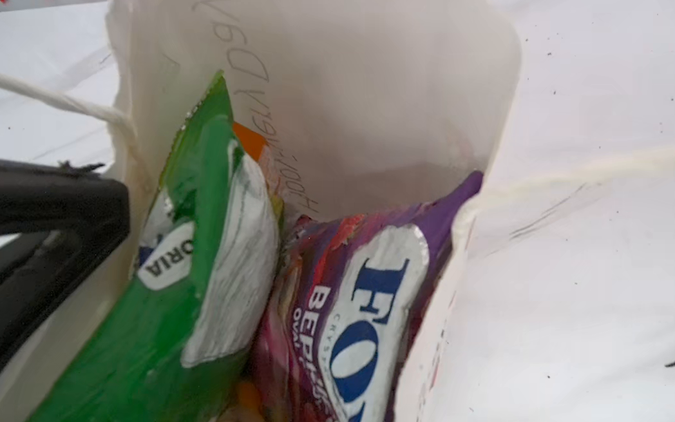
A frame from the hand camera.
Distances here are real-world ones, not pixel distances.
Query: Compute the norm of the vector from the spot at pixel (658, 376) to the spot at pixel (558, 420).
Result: 0.073m.
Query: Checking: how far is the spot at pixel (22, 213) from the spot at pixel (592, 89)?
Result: 0.387m.
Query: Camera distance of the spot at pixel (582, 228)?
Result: 0.311m.
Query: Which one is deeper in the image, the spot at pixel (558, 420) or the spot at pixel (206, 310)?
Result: The spot at pixel (558, 420).
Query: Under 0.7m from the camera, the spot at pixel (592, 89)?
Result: Yes.
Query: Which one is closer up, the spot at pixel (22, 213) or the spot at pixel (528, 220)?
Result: The spot at pixel (22, 213).
